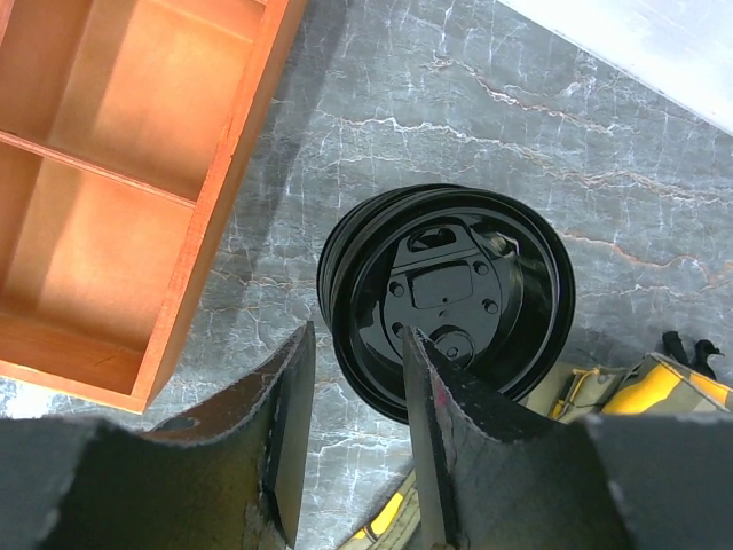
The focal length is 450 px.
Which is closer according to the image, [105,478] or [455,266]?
[105,478]

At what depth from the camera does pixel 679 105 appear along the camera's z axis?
0.833 ft

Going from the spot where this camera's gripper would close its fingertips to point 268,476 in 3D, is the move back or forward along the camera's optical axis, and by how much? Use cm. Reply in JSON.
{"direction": "back", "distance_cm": 7.3}

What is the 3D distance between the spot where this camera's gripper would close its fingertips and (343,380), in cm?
10.3

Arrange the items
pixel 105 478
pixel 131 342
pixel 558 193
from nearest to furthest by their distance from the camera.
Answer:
1. pixel 105 478
2. pixel 131 342
3. pixel 558 193

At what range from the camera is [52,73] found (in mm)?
192

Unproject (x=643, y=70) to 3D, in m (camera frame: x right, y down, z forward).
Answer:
(0.156, -0.115, 0.248)

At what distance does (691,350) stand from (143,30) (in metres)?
0.352

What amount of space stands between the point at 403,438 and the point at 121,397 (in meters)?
0.148

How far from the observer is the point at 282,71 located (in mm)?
219

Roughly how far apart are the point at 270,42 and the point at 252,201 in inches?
3.06

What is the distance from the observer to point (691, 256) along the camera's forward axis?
0.267 m

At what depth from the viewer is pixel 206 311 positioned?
23.0 cm

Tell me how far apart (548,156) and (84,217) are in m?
0.241

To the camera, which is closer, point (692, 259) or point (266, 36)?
point (266, 36)

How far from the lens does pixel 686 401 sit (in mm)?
211

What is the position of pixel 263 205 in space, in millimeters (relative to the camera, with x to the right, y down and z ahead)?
(-51, -36, 227)

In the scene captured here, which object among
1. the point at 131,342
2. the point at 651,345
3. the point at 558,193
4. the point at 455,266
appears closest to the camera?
the point at 455,266

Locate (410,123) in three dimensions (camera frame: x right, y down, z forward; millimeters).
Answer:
(24, -79, 233)

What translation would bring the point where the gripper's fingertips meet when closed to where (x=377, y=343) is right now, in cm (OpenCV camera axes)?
(0.7, 0.5, 2.3)

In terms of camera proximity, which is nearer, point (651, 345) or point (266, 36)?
point (266, 36)

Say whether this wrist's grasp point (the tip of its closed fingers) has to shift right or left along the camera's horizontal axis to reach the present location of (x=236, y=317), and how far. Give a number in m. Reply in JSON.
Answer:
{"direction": "left", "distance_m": 0.064}

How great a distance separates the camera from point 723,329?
0.909 ft

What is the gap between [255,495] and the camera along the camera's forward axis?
67mm

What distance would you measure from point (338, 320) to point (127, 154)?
0.136 m

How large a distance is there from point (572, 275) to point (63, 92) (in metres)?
0.234

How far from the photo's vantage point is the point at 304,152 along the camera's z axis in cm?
22.7
